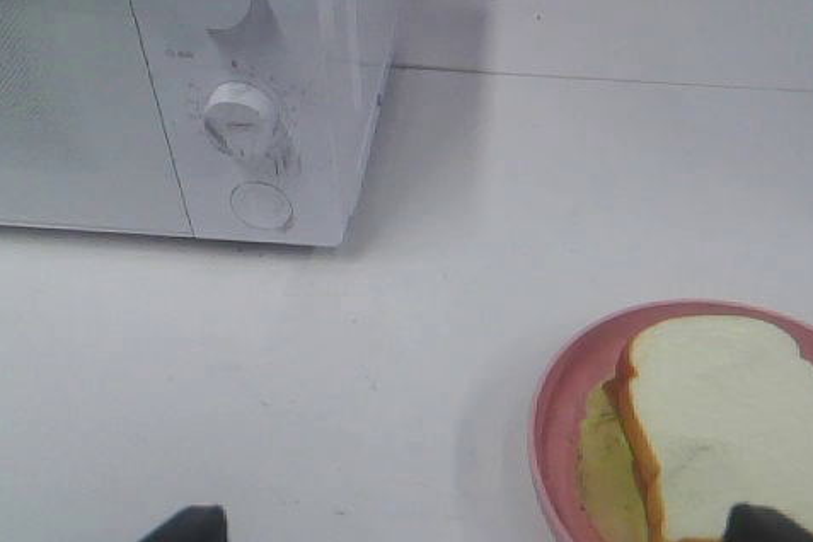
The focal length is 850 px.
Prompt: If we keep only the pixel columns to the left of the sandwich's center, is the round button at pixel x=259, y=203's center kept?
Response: Yes.

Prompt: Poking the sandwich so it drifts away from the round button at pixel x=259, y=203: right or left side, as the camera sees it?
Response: Left.

